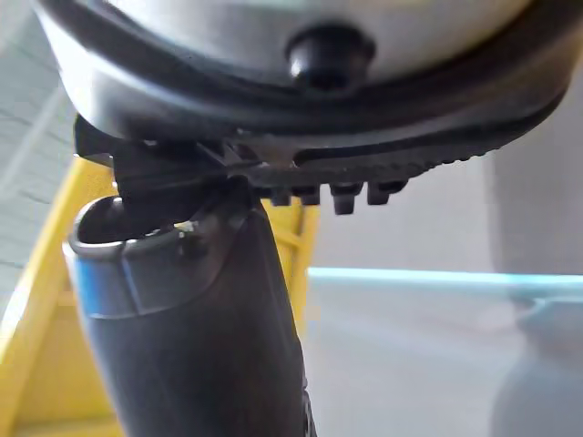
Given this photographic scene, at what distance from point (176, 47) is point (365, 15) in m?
0.032

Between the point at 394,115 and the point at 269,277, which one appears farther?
the point at 269,277

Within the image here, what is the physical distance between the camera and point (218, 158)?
6.5 cm

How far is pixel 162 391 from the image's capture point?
6.6 cm

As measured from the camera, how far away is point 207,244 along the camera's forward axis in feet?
0.204

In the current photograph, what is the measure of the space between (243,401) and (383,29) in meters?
0.087

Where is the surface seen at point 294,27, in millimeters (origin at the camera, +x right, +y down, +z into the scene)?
(0, -30, 43)

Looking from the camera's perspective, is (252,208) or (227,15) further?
(252,208)

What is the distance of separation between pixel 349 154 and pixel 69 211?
17.4cm

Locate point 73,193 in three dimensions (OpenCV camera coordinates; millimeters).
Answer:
(-129, -17, 159)

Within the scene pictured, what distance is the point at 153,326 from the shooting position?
2.39 inches

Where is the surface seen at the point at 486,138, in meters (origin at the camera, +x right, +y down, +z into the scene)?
(0.043, -0.019, 0.063)

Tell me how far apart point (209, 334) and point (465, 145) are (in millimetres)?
74

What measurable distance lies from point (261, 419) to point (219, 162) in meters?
0.070

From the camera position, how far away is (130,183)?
0.066 metres

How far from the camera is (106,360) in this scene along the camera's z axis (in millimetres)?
63

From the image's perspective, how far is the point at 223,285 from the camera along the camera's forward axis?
0.065 metres

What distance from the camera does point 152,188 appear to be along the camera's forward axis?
0.217ft

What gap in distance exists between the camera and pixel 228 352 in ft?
0.222

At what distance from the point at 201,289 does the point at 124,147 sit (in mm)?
38
